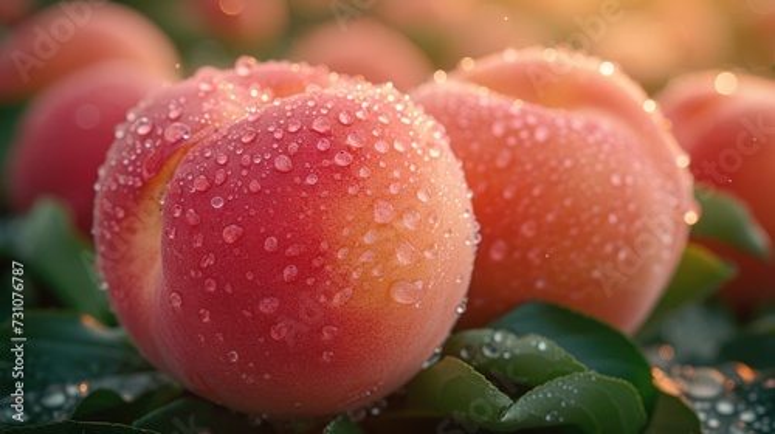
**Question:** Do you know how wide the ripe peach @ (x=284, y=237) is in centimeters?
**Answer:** About 7.0 centimeters

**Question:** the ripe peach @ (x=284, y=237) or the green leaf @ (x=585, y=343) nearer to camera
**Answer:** The ripe peach

